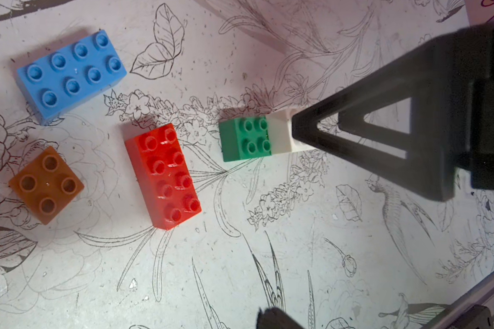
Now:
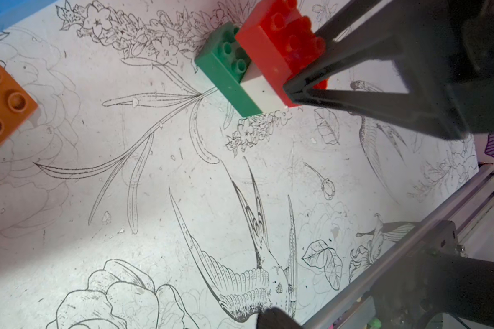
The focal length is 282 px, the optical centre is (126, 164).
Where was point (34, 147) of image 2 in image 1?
[75, 217]
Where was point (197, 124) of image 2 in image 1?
[221, 199]
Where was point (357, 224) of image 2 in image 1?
[380, 304]
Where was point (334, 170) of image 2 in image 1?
[356, 247]
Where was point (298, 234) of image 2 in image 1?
[317, 311]
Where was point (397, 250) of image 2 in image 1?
out of view
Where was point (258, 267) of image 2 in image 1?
out of view
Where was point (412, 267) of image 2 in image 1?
out of view
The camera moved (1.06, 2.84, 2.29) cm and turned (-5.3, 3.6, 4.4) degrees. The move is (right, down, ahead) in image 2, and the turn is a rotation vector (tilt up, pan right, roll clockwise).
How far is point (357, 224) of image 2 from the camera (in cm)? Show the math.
In image 1: (380, 304)
Lens distortion: small, but non-square pixels can throw off triangulation
Depth by eye ≈ 30.0 cm
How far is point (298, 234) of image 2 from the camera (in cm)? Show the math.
In image 1: (317, 311)
Lens distortion: small, but non-square pixels can throw off triangulation
Depth by eye ≈ 26.0 cm
